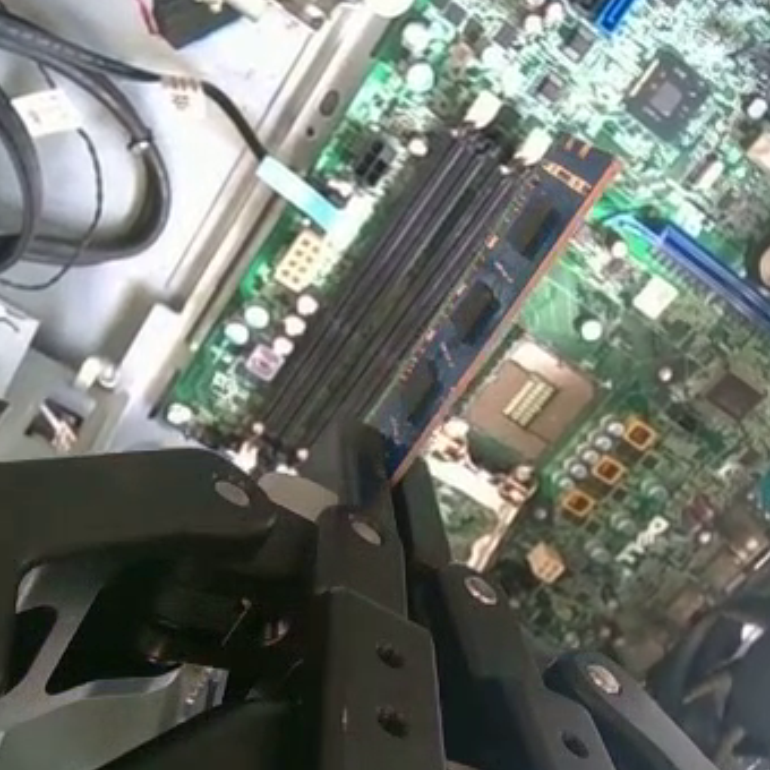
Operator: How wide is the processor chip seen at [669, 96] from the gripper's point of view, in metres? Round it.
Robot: approximately 0.02 metres
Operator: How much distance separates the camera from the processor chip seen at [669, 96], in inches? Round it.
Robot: approximately 12 inches
